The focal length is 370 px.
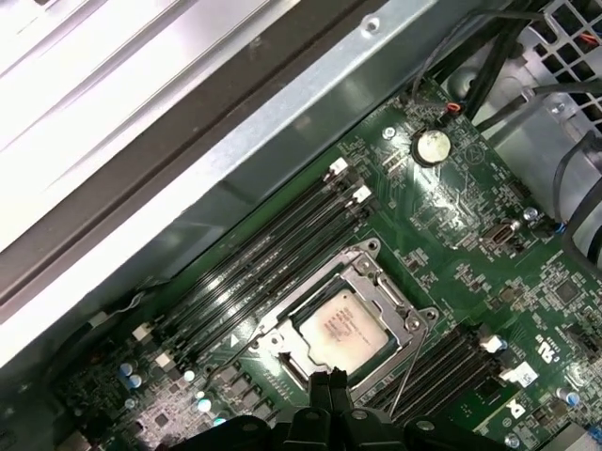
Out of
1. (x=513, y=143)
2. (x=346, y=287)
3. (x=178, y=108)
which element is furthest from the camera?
(x=513, y=143)

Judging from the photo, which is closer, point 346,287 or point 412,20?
point 412,20

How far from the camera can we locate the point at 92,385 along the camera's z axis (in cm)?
22.8

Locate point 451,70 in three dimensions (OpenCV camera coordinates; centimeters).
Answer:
(10.0, -10.5, 24.3)

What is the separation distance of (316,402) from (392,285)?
0.119 metres

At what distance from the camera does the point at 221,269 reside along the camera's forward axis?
225mm

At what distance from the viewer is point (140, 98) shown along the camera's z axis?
25.1cm

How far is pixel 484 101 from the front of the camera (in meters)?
0.247

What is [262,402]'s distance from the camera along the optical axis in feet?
0.735

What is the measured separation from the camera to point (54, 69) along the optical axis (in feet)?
0.817

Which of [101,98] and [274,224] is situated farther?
[101,98]

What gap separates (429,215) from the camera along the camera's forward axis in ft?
0.750

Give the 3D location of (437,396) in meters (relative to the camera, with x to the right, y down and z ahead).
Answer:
(0.084, 0.100, 0.224)

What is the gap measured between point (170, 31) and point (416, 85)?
0.167 m

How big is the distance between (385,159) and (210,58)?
0.447ft

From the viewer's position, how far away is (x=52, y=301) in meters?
0.080

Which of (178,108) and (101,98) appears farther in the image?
(101,98)

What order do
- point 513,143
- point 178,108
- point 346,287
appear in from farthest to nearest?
point 513,143, point 346,287, point 178,108

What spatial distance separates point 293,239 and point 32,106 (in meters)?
0.200

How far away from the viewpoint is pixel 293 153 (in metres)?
0.178

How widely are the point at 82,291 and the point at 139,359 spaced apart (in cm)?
17.0

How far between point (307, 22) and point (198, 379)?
212mm

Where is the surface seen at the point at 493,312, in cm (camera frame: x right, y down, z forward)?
(12.0, 5.0, 22.8)
